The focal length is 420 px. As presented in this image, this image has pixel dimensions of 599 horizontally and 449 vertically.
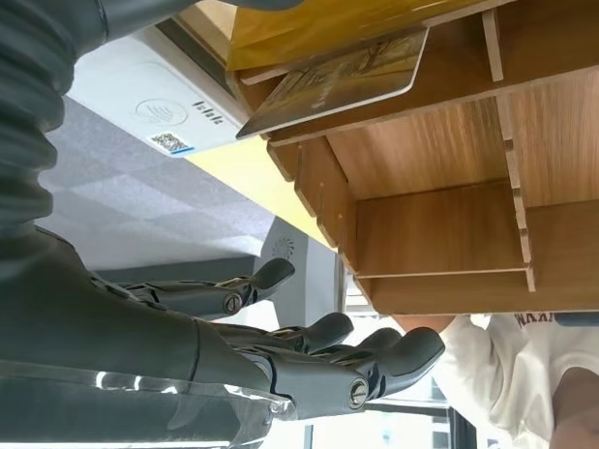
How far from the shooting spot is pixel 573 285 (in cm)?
21.7

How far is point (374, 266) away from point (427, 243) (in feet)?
0.116

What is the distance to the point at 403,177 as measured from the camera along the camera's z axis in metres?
0.254

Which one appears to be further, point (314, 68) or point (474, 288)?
point (474, 288)

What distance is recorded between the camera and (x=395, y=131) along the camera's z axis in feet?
0.756

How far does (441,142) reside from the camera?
227 mm

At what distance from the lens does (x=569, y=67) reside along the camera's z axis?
135mm

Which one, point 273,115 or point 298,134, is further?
point 298,134

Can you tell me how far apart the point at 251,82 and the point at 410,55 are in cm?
7.9

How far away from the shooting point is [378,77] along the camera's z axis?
0.385 feet

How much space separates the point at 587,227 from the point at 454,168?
0.083 metres

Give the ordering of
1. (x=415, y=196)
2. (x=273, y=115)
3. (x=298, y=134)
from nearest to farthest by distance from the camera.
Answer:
(x=273, y=115)
(x=298, y=134)
(x=415, y=196)

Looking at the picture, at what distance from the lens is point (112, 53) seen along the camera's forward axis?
0.753 ft

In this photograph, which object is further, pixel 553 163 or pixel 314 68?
pixel 553 163

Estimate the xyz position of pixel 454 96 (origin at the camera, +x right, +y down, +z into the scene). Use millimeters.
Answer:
(59, -49, 155)

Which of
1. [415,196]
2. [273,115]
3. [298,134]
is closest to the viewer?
[273,115]

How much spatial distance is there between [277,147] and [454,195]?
4.48 inches

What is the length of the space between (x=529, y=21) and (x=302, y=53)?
0.283ft

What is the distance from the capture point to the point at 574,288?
0.217 meters

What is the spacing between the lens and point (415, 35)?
13.7cm

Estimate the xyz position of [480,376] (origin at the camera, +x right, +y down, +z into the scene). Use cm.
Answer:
(33.8, 28.4, 74.5)

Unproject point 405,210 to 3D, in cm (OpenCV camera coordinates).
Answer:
(6.7, -0.9, 25.9)

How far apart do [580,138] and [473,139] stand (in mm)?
52
